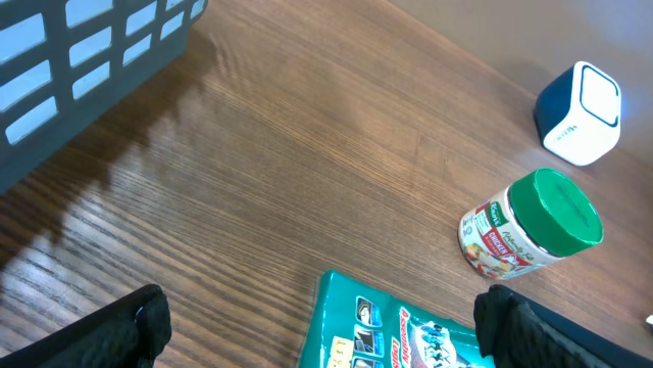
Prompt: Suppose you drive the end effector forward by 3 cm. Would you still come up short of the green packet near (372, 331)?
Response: Yes.

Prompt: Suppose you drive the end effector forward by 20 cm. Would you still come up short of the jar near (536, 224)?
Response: No.

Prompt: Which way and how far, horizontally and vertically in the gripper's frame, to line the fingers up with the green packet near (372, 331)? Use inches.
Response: Right: 1.1 in, down: 3.6 in.

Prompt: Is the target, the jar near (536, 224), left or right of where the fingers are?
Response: Right.

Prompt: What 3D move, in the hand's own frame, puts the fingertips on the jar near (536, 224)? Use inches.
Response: Right: 5.8 in, down: 2.2 in, forward: 5.0 in.

